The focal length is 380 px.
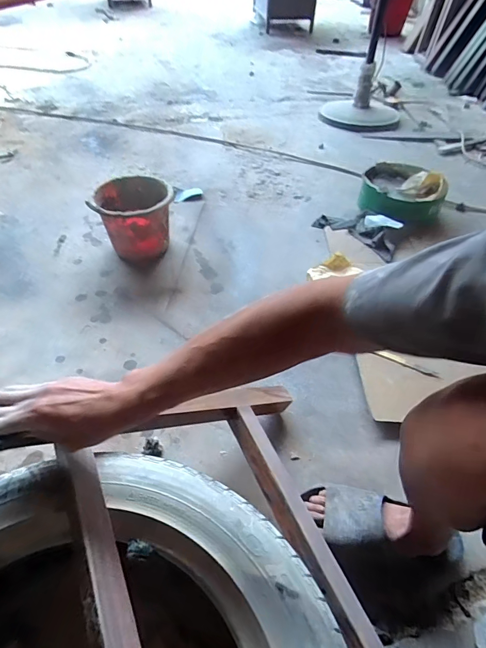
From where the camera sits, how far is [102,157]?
151.3 centimetres

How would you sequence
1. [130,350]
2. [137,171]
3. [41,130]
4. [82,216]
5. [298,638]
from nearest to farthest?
[298,638]
[130,350]
[82,216]
[137,171]
[41,130]

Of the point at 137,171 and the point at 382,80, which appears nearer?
the point at 137,171

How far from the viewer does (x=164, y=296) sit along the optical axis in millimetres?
980

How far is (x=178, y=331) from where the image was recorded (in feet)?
2.959

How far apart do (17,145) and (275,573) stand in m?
1.786

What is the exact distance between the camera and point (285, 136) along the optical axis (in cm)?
163.8

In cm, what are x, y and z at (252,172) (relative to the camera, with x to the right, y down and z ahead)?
(3.5, -58.9, 146.9)

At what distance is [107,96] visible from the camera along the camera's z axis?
1.997 metres

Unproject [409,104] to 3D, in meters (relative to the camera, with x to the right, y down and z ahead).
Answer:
(0.832, -1.092, 1.891)

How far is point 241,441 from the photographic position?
64.3 cm

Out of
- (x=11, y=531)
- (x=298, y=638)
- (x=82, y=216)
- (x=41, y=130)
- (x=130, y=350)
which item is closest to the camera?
(x=298, y=638)

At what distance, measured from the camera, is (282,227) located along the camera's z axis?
1214 millimetres

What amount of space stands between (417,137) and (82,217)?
4.639ft

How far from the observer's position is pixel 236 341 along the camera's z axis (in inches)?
14.44

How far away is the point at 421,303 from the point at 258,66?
2.579 m

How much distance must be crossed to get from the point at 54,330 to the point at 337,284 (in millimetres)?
771

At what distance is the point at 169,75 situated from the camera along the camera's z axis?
2.237m

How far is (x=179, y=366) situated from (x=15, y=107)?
208.5cm

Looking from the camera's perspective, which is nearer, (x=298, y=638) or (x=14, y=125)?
(x=298, y=638)

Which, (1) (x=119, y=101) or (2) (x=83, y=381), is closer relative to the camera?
(2) (x=83, y=381)

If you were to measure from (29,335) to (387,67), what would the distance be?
2.232m

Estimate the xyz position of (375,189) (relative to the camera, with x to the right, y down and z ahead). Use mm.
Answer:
(419, -425, 1200)
